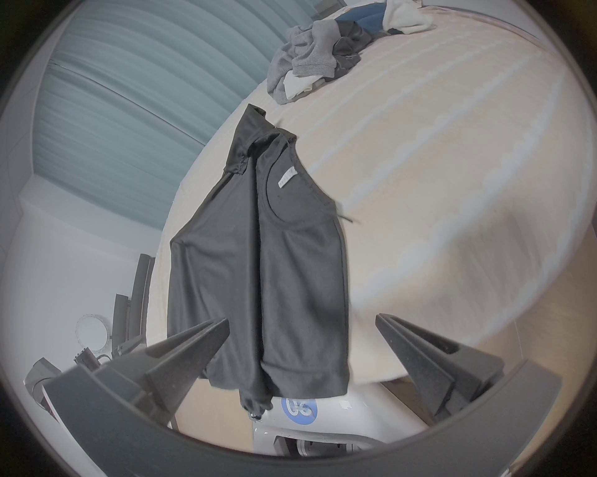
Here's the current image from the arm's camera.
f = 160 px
At what distance from the camera does the spot at (x=367, y=162) appear? -> ~0.143m.
Find which of the spot at (x=190, y=333) and the spot at (x=212, y=373) lies farther from the camera. -> The spot at (x=212, y=373).
What's the depth of the spot at (x=219, y=212) in this frame? -> ~0.313m.
Say how far the spot at (x=288, y=187) is from the spot at (x=212, y=373). -> ~0.317m.
